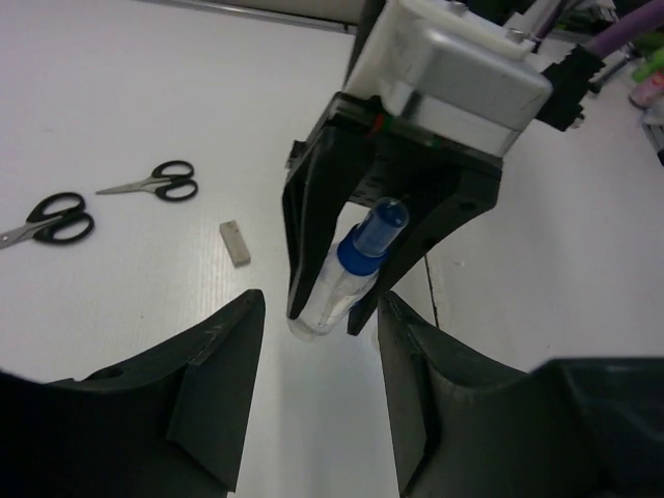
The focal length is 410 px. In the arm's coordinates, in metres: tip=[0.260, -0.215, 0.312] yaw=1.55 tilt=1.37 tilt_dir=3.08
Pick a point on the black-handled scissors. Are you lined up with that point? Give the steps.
Black-handled scissors: at (43, 227)
Going straight down, the gripper lands at: (268, 406)
Gap right in the image ≈ -0.261 m
Gap up in the image ≈ 0.176 m
Image right, in the arm's axes = (cos(yaw), sin(yaw)) = (cos(1.55), sin(1.55)) = (0.021, 1.000)
Image up, in the arm's axes = (-sin(yaw), cos(yaw)) = (-1.000, 0.021)
Move = gap right × image right + gap up × image up = -0.261 × (0.021, 1.000) + 0.176 × (-1.000, 0.021) = (-0.181, -0.257) m
Target = tip + move = (0.260, -0.215) + (-0.181, -0.257) = (0.079, -0.472) m
Distance to move = √((-0.181)² + (-0.257)²) = 0.314 m
Lined up (within 0.02 m)? 0.314 ≥ 0.02, so no
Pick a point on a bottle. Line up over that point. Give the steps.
Bottle: at (351, 265)
Going straight down, the gripper lands at: (268, 406)
Gap right in the image ≈ 0.021 m
Gap up in the image ≈ 0.031 m
Image right, in the arm's axes = (cos(yaw), sin(yaw)) = (cos(1.55), sin(1.55)) = (0.021, 1.000)
Image up, in the arm's axes = (-sin(yaw), cos(yaw)) = (-1.000, 0.021)
Move = gap right × image right + gap up × image up = 0.021 × (0.021, 1.000) + 0.031 × (-1.000, 0.021) = (-0.031, 0.022) m
Target = tip + move = (0.260, -0.215) + (-0.031, 0.022) = (0.229, -0.193) m
Distance to move = √((-0.031)² + 0.022²) = 0.038 m
Lined up before the move (within 0.02 m)? 0.038 ≥ 0.02, so no
